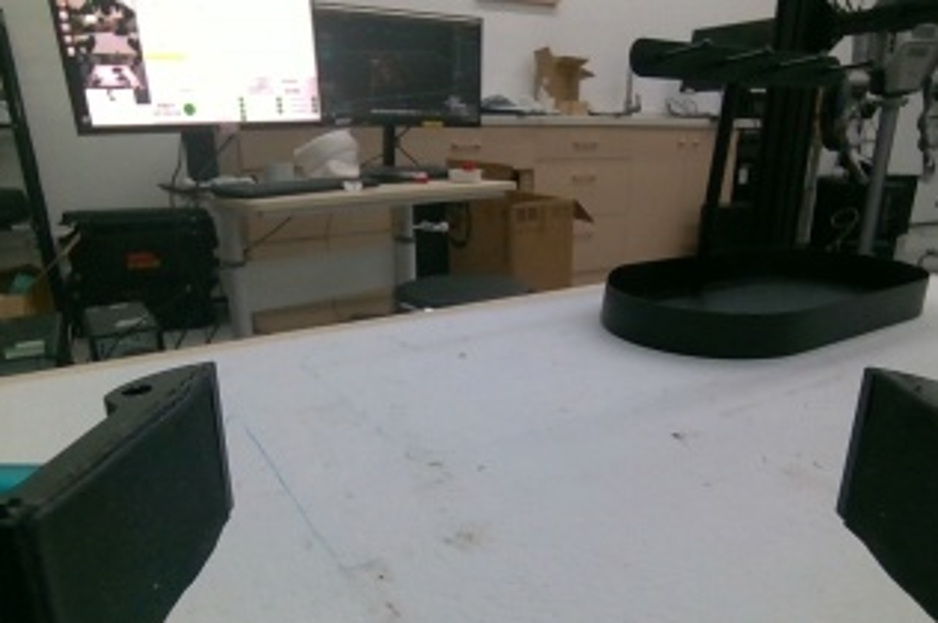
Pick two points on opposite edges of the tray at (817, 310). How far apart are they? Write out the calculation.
True size ~ 25.6 cm
Edges: (601, 315), (923, 295)
Size in the image = sqrt((923 - 601)**2 + (315 - 295)**2) = 323 px
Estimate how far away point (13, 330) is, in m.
1.252
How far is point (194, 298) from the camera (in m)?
2.089
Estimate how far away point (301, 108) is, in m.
1.748
